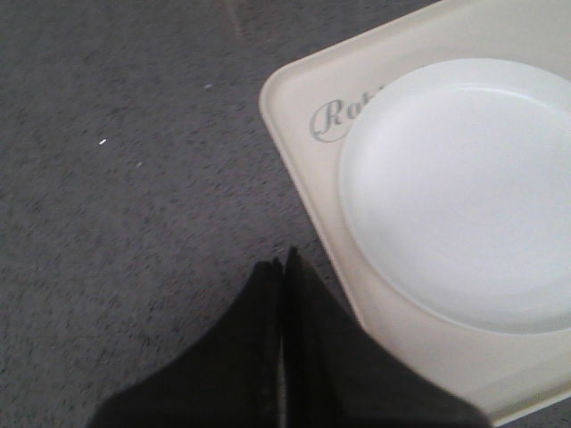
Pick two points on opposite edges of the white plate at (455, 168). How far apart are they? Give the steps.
Actual size ~ 17.6 cm
Edges: (455, 60), (455, 322)
Size in pixels = 322 - 60 = 262 px
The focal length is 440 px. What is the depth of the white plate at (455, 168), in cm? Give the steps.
Depth = focal length * actual size / size in pixels = 440 * 17.6 / 262 = 29.6 cm
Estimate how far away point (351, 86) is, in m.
0.331
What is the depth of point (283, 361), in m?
0.107
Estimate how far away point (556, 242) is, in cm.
27.1
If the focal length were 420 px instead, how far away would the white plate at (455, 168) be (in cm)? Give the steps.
Depth = focal length * actual size / size in pixels = 420 * 17.6 / 262 = 28.2 cm
